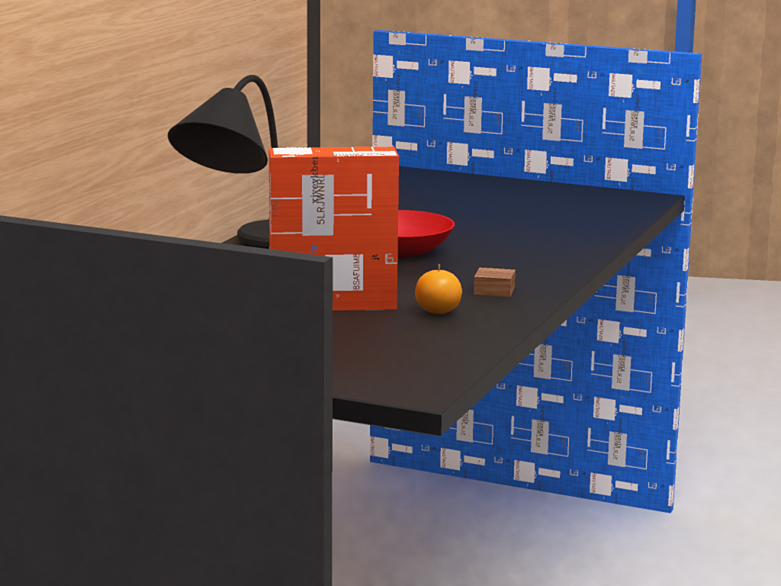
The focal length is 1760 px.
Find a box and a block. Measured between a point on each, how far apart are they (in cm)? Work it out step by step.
Box: pixel (340, 217), depth ≈ 239.9 cm
Block: pixel (494, 281), depth ≈ 251.0 cm
Offset across the image ≈ 23.3 cm
Depth offset = 251.0 - 239.9 = 11.1 cm
Distance = sqrt(offset across the image^2 + depth offset^2) = sqrt(23.3^2 + 11.1^2) = 25.8 cm
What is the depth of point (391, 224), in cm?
240.9
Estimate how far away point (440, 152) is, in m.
3.278
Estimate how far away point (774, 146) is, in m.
4.681
